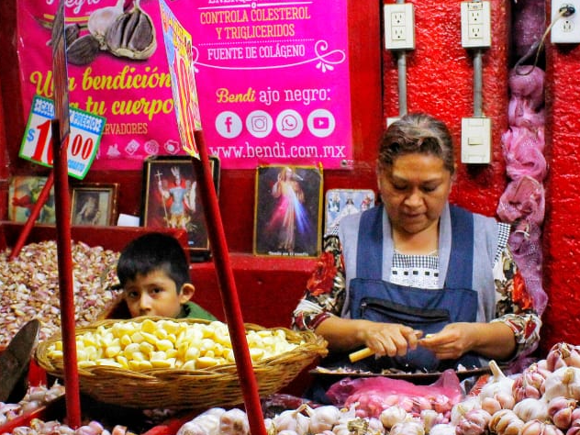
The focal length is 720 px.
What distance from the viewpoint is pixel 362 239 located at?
87.0 inches

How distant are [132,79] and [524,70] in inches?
68.3

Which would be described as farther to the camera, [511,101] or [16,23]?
[16,23]

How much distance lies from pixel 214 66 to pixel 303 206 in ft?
2.45

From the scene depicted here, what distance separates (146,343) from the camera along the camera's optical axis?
1.39 m

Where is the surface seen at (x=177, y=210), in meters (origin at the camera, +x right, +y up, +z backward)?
(-0.50, 0.03, -3.21)

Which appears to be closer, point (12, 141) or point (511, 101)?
point (511, 101)

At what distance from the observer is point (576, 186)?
2.68m

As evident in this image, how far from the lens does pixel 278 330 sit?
1574mm

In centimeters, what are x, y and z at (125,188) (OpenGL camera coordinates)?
(-77, 14, -337)

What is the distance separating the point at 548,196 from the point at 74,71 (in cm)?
220

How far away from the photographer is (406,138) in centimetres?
206

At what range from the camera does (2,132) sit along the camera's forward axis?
3.56 m

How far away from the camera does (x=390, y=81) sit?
2875 mm

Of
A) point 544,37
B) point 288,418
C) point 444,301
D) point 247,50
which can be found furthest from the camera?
point 247,50

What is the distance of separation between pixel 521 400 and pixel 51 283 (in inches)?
90.0

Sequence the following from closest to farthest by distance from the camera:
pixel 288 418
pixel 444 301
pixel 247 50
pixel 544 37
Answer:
pixel 288 418 < pixel 444 301 < pixel 544 37 < pixel 247 50

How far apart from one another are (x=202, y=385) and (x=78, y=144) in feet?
7.62

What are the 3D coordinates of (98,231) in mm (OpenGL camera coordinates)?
(-816, -59, -3092)

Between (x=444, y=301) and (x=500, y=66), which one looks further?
(x=500, y=66)

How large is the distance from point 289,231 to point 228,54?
83 cm

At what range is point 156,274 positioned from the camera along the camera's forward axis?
2134 mm

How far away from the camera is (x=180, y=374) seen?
47.5 inches
